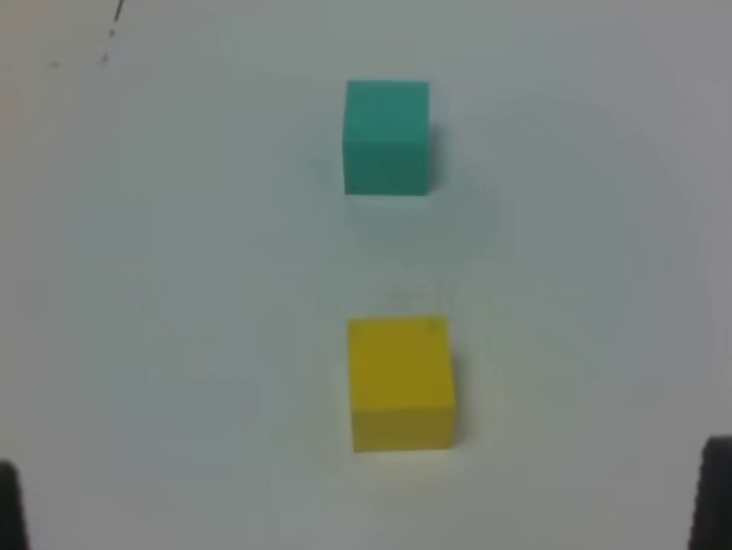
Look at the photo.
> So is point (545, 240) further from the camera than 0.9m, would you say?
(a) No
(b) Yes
(a)
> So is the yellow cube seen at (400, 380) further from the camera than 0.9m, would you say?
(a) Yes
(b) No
(b)
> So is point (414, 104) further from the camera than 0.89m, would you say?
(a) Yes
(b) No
(b)
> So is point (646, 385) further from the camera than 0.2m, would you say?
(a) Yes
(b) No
(a)
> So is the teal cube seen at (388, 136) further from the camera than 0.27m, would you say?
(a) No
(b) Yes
(b)
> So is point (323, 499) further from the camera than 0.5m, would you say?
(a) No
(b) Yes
(a)
